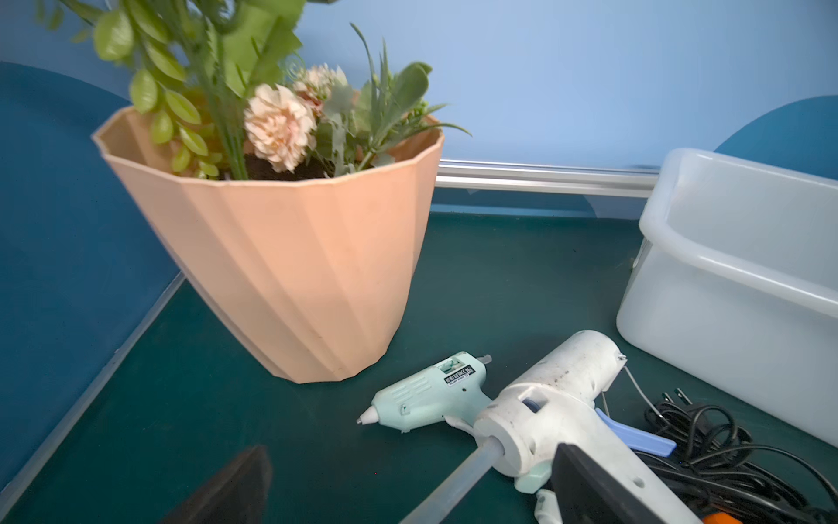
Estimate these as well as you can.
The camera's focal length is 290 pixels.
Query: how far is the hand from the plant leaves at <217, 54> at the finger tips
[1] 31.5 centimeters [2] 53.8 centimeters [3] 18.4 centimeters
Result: 3
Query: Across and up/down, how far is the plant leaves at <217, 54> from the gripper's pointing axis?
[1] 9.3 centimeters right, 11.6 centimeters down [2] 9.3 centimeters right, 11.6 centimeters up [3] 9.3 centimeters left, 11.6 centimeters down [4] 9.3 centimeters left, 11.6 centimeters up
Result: 4
